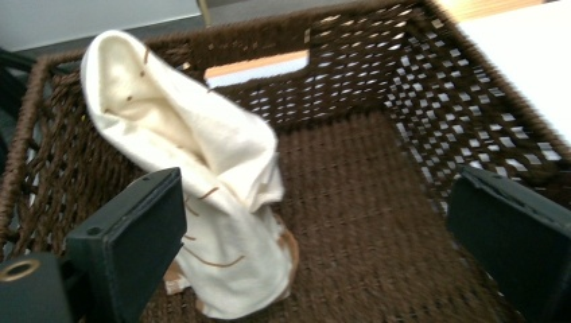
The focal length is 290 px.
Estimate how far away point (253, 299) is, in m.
0.18
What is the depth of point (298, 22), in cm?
19.9
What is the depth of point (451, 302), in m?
0.21
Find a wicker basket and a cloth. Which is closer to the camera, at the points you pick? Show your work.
Wicker basket: at (397, 109), depth ≈ 27.6 cm
Cloth: at (173, 124), depth ≈ 15.9 cm
Depths: 15.9 < 27.6
Answer: cloth
